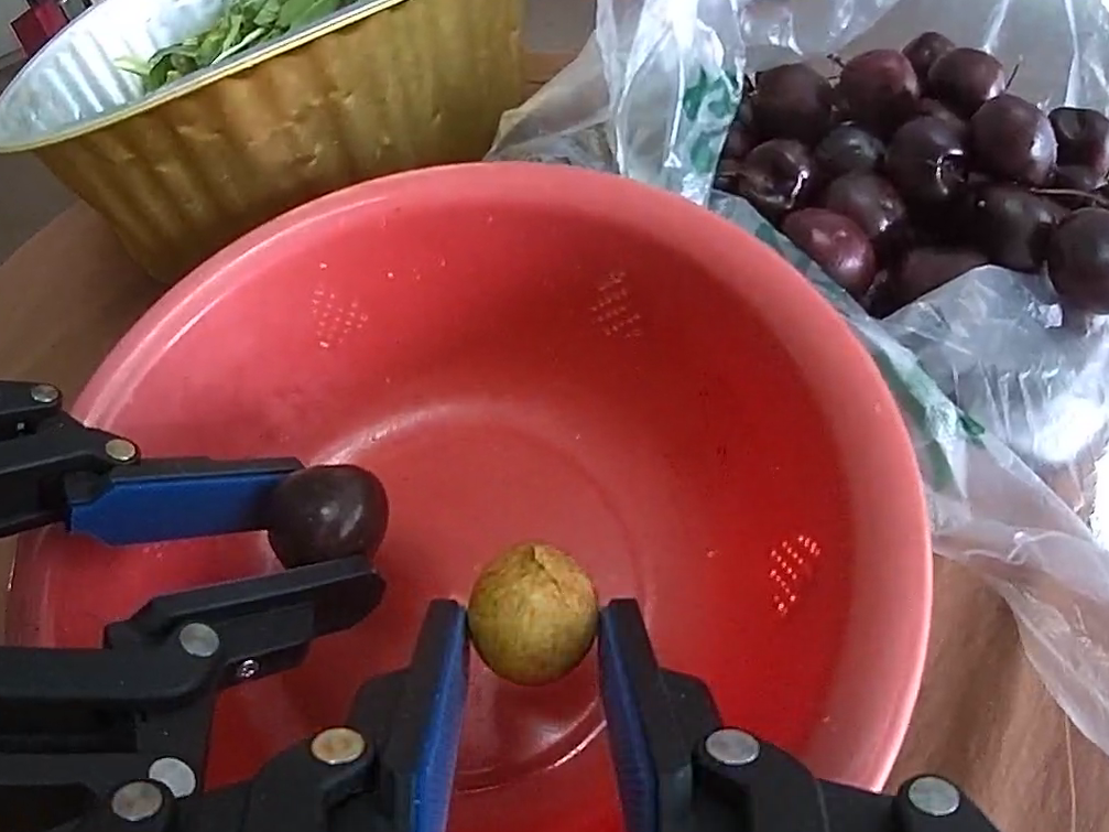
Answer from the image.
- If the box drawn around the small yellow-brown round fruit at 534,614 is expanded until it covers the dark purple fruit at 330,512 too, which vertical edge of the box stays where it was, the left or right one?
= right
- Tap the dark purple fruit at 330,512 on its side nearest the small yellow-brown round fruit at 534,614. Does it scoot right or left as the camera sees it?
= left
